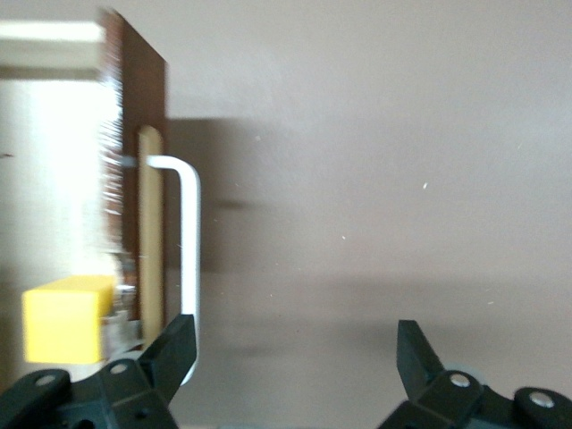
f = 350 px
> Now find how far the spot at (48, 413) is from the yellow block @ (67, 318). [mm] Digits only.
163
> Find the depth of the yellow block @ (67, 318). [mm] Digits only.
231
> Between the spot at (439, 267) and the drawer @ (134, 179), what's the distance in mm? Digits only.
317
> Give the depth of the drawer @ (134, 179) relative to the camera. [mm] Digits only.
222
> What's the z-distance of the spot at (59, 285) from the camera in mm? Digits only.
244
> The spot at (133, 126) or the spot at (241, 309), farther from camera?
spot at (241, 309)
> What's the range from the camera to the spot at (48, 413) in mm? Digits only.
92
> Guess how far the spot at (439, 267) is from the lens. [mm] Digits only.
378
